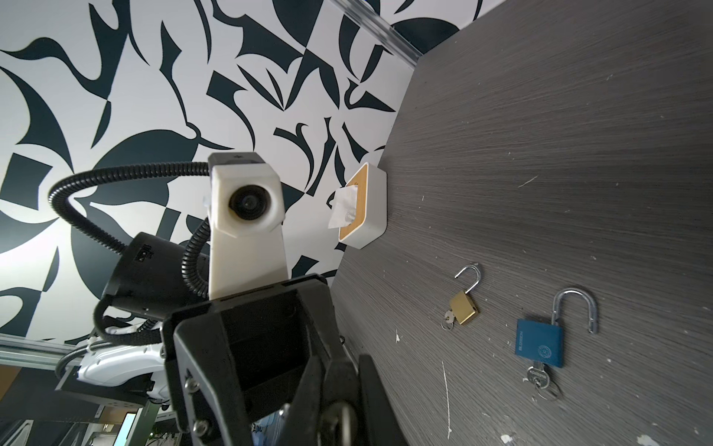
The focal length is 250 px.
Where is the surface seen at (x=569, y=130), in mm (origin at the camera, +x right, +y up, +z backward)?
(270, 106, -294)

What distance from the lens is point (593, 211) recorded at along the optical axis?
24.9cm

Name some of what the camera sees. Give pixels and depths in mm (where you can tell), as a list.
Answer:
- metal ring (344, 420)
- blue padlock (539, 342): 242 mm
- brass padlock (465, 313): 323 mm

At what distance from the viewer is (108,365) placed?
1.062ft

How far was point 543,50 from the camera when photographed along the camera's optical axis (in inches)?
14.18

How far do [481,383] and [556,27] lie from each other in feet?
1.515

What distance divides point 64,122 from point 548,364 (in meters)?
0.890

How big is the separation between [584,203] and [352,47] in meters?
0.668

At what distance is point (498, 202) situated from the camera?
34.2cm

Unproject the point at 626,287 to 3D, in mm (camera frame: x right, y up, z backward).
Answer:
(244, -49, -213)

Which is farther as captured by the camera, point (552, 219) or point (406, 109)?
point (406, 109)

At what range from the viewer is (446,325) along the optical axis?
0.351m

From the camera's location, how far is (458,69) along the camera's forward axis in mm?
524

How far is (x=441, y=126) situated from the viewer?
51.2 cm

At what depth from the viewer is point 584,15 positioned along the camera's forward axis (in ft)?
1.061

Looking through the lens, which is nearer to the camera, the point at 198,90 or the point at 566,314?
the point at 566,314

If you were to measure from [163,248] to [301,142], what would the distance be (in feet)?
1.816
